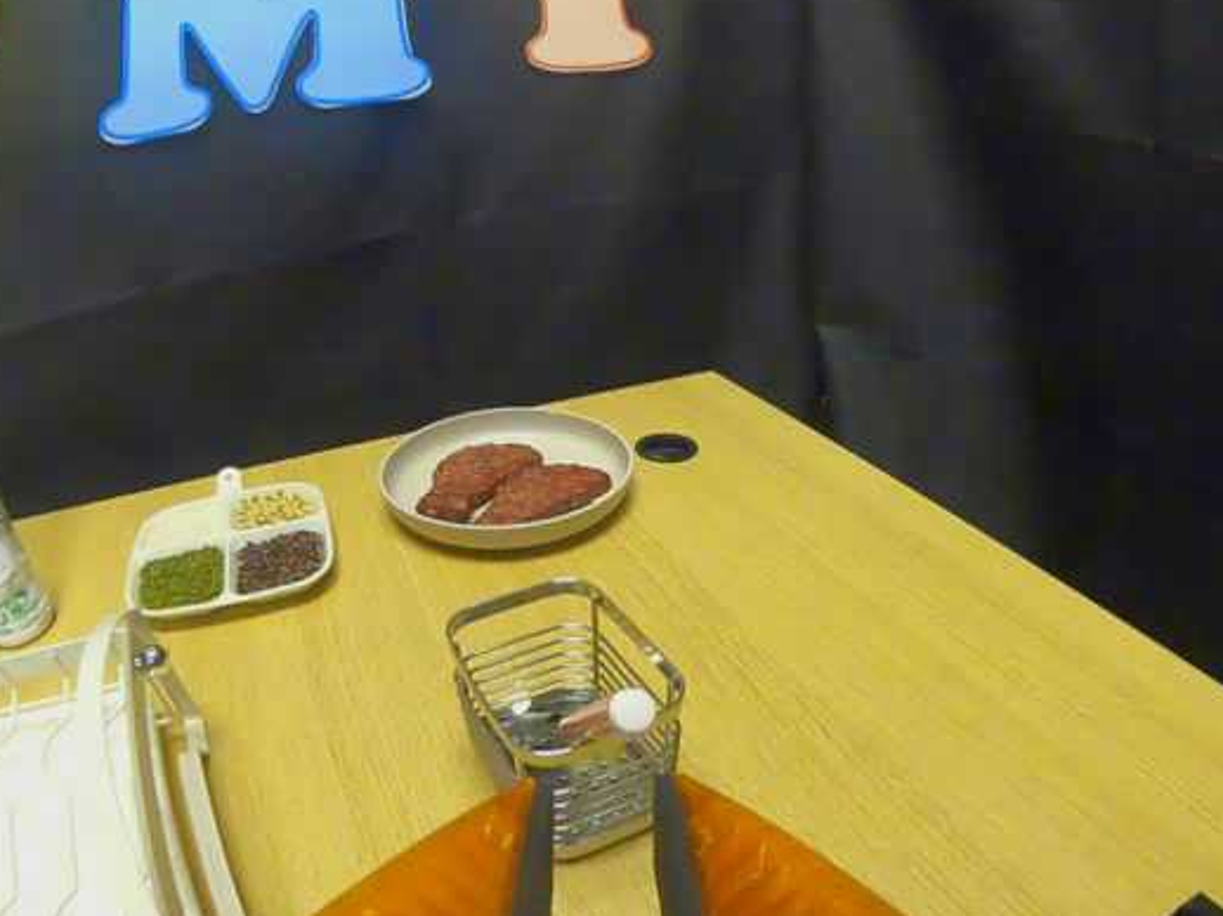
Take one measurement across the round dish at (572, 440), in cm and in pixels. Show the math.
Physical size ≈ 19.7 cm
Edges: (378, 479), (631, 479)
Size in the image = 631 - 378 = 253 px
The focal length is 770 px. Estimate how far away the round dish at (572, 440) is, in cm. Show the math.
Depth = focal length × physical size / size in the image = 770 × 19.7 / 253 = 60.0 cm
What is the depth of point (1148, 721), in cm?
31.8
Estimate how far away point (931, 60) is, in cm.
75.1
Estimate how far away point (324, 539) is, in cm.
52.3
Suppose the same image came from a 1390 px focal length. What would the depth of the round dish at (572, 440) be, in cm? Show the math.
Depth = focal length × physical size / size in the image = 1390 × 19.7 / 253 = 108.2 cm
